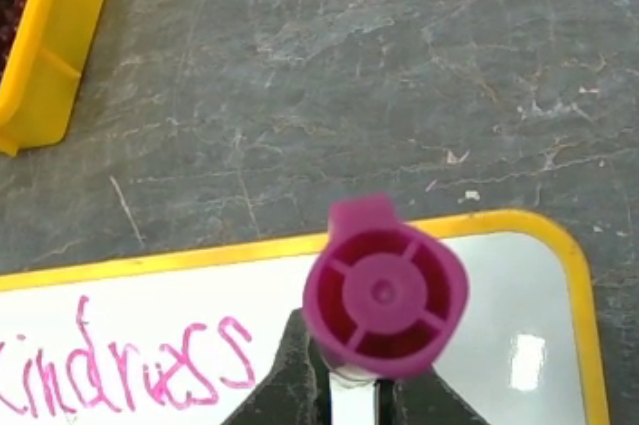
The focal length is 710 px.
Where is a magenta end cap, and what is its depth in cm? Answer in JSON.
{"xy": [384, 297], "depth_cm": 8.2}
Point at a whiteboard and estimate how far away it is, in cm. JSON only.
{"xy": [120, 358], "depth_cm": 24.3}
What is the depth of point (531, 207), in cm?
33.7
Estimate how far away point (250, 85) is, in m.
0.448
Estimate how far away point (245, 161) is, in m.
0.426
